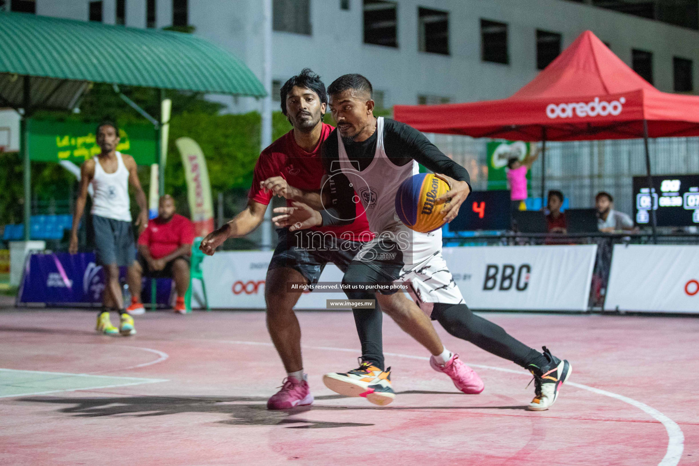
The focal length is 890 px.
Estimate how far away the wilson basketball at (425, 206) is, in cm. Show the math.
Edge pixels: (422, 173), (422, 232)
Physical size ≈ 31.2 cm
Size in pixels = 232 - 173 = 59 px
Depth = focal length * physical size / size in pixels = 890 * 31.2 / 59 = 470.6 cm
